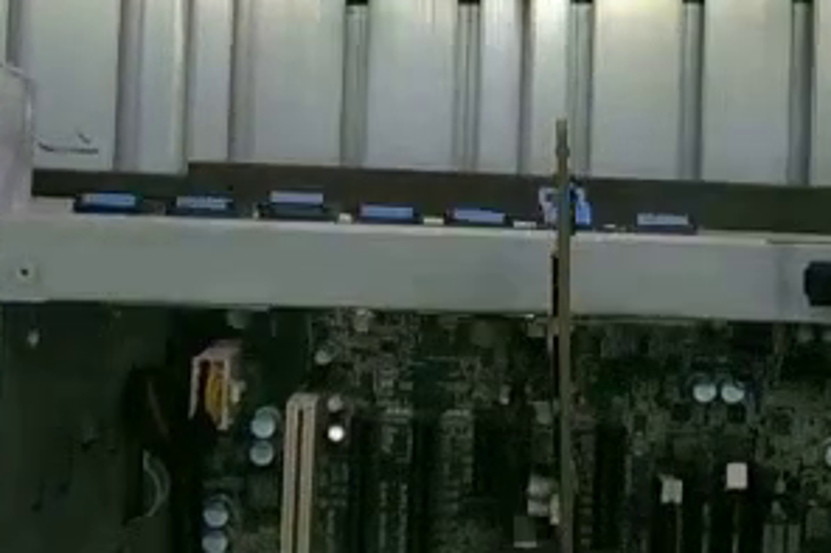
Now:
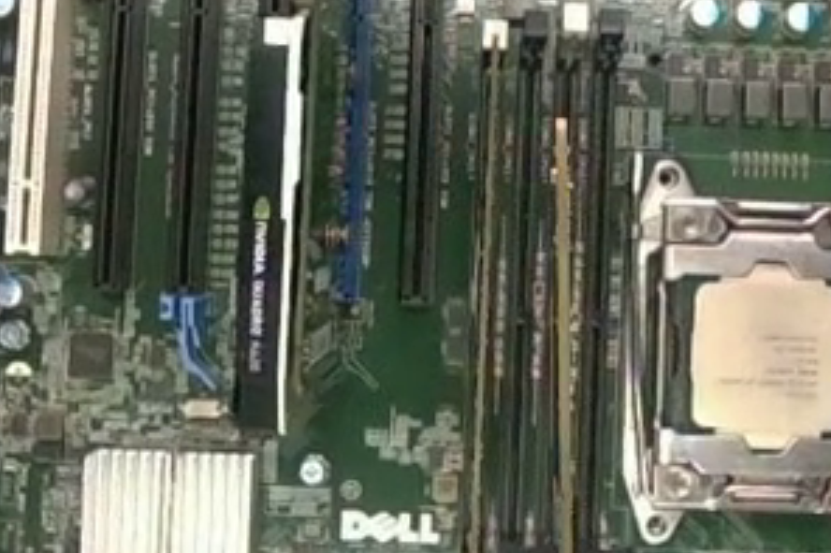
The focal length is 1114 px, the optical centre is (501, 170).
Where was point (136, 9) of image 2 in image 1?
[372, 455]
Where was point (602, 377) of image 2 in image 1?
out of view
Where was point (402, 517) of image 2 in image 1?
out of view
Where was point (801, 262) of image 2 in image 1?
out of view
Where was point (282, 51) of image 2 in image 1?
out of view
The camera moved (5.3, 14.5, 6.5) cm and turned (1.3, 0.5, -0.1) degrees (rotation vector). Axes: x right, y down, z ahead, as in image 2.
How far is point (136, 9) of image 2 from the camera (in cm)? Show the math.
Match in image 1: (372, 455)
Lens distortion: small
Corrected for the turn = (372, 455) rotated by (-1.3, -0.5, 0.1) degrees = (361, 482)
Disparity in y = 482 - 9 = 473 px
Pixels from centre = 482 - 170 = 312 px
Depth = (focal length * move down - pixels from centre * move ahead) / disparity = (1114 * 14.5 - 312 * 6.5) / 473 = (16153 - 2028) / 473 = 14125 / 473 = 29.9 cm
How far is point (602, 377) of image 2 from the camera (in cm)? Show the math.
Match in image 1: out of view, so can't triangulate
Estimated depth ~ 30.0 cm
